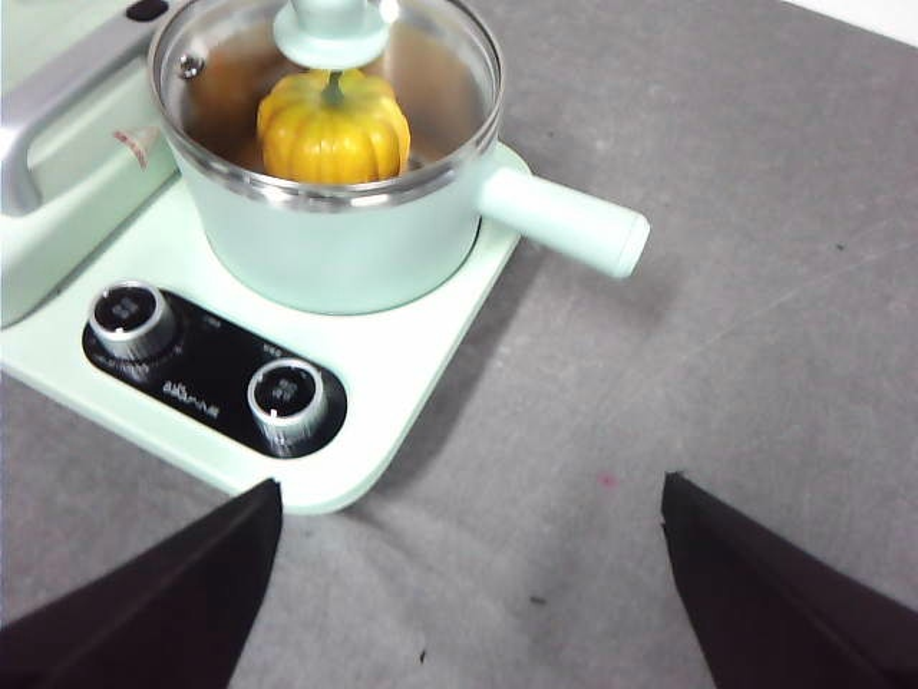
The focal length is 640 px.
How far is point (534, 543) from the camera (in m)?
0.34
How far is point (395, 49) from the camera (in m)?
0.34
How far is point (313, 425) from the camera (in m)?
0.29
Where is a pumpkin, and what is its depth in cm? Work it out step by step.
Location: (332, 128)
Edges: (256, 127), (409, 127)
Span in the image = 409 - 256 = 153 px
Physical span ≈ 8.0 cm
Distance from the camera = focal length × physical span / span in the image = 640 × 8.0 / 153 = 33.5 cm
